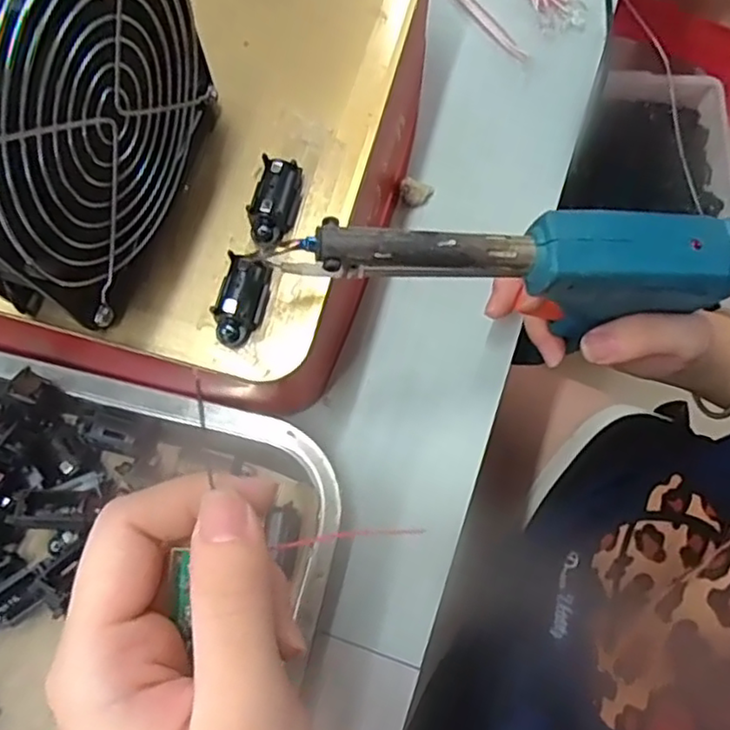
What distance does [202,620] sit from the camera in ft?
0.509

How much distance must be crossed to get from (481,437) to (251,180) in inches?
6.13

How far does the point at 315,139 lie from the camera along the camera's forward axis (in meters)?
0.281

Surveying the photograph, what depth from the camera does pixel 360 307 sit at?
1.019ft

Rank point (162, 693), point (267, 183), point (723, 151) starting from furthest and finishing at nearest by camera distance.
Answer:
point (723, 151), point (267, 183), point (162, 693)

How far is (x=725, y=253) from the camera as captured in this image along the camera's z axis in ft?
0.791

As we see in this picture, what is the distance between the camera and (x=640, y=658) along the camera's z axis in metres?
0.218

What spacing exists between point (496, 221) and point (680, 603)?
0.206 metres

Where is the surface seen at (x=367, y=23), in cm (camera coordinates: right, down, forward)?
(0.1, -15.7, 29.8)

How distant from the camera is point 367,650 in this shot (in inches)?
11.16

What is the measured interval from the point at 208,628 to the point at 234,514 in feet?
0.091

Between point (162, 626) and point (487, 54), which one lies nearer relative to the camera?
point (162, 626)

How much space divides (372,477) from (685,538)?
0.469ft

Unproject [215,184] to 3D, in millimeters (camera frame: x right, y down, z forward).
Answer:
(-63, -76, 276)

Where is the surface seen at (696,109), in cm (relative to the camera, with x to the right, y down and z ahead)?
(58.0, -44.7, 113.9)

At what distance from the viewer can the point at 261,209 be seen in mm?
257

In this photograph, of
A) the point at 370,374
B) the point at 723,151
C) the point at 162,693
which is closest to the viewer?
the point at 162,693

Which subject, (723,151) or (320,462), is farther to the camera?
(723,151)

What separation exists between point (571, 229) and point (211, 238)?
142 mm

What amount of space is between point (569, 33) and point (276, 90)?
0.187 m

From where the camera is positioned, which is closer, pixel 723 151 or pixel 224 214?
pixel 224 214

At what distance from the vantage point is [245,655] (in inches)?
5.91

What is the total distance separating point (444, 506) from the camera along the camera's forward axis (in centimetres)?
30.1
